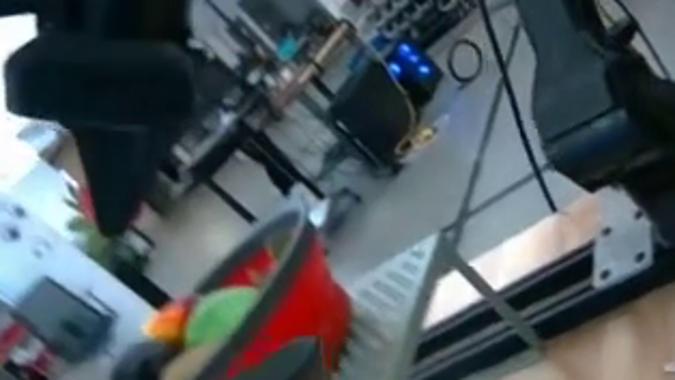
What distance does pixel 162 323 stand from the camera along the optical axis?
1.660 ft

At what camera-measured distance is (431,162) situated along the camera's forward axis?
4091 mm

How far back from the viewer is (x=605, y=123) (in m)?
0.414

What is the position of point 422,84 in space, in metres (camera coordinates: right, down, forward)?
(0.626, -0.756, 5.072)

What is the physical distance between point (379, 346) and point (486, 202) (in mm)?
2724

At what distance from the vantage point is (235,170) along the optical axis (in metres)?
4.730

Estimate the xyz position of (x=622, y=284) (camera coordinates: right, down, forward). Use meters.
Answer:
(0.208, 0.068, 0.482)

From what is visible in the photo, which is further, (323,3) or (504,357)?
(323,3)

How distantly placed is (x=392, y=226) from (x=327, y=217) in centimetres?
78.0

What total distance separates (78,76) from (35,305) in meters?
5.106

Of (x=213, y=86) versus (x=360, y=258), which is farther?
(x=213, y=86)

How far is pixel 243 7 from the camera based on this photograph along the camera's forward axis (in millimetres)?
4885

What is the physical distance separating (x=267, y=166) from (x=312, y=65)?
804mm

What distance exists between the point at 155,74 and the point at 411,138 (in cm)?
450.6

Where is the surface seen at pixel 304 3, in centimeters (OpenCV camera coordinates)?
(-21.1, -130.4, 508.9)

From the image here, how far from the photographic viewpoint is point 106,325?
5.456m

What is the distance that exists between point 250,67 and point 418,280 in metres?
4.435

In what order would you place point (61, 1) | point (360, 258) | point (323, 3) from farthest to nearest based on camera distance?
point (323, 3) → point (360, 258) → point (61, 1)

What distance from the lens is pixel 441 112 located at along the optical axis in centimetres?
467.8

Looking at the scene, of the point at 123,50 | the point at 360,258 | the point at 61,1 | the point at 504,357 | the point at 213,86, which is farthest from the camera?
the point at 213,86

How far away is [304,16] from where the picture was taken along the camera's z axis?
5.080 metres

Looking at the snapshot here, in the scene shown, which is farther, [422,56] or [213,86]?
[422,56]

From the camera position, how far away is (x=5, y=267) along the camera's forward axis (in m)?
4.897
